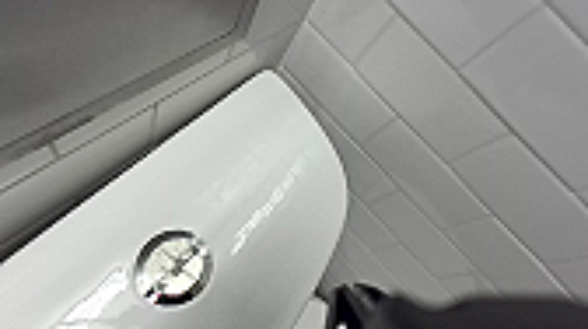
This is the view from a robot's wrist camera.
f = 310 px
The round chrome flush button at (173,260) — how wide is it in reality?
6.1 centimeters wide.
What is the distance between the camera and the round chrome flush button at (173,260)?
27.4 centimeters.
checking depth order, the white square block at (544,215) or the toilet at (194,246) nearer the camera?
The toilet, it seems.
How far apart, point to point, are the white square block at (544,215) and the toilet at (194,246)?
About 36.0 centimeters apart.
